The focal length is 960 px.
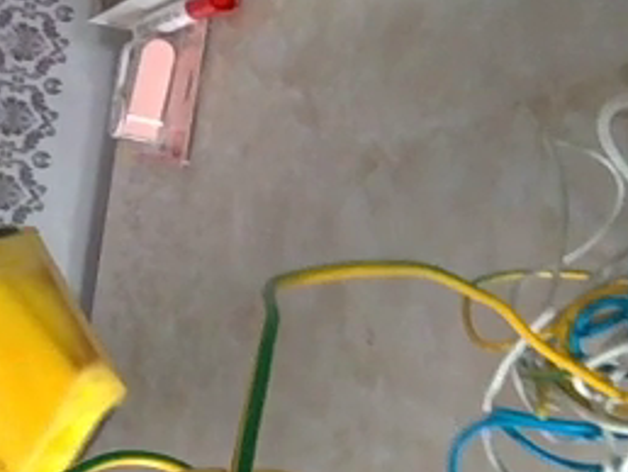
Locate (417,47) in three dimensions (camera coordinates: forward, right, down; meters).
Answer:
(0.354, 0.038, -0.070)

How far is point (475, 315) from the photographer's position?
0.306 m

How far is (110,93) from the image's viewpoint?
76.4 centimetres

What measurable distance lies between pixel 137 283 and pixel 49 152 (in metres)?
0.189

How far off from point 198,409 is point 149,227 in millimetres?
151

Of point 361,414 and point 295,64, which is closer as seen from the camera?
point 361,414

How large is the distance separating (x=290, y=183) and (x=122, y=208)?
0.862 feet

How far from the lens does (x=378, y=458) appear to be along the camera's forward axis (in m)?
0.345

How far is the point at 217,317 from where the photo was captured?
0.487 metres

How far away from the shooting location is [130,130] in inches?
23.20

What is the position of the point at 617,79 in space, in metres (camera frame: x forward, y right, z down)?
(0.266, 0.082, -0.043)

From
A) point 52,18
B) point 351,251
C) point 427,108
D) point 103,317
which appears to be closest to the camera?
point 427,108

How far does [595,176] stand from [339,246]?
0.137 m

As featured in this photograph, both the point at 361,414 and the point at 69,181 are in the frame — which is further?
the point at 69,181

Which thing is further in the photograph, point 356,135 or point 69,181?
point 69,181

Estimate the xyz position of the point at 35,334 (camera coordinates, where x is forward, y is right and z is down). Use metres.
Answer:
(0.137, -0.041, 0.014)

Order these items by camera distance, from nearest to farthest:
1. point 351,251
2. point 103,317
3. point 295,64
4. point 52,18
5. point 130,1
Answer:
1. point 351,251
2. point 295,64
3. point 130,1
4. point 103,317
5. point 52,18

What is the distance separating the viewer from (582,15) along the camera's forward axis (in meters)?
0.279

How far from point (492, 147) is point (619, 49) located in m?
0.055

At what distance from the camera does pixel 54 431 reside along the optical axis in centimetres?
14.4

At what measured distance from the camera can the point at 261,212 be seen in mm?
458

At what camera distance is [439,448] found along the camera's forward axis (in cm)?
31.4

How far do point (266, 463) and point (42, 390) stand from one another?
289 millimetres
